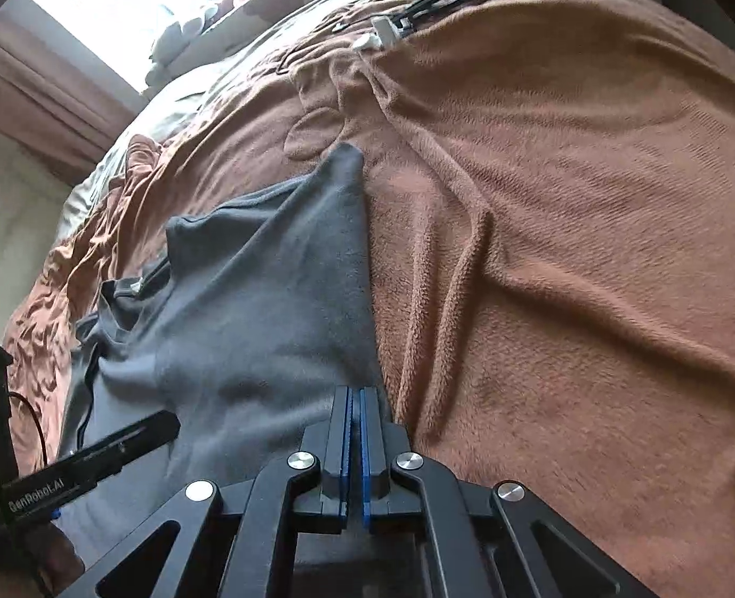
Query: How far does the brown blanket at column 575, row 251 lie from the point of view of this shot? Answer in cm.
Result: Estimated at 9.9 centimeters.
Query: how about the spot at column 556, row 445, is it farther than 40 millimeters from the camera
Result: yep
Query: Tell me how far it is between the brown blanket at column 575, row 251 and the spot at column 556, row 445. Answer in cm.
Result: It's about 6.3 centimeters.
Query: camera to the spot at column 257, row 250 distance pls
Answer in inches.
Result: The depth is 7.3 inches.
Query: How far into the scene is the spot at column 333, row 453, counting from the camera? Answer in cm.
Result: That's 8.2 centimeters.
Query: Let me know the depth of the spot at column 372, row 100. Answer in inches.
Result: The depth is 7.1 inches.
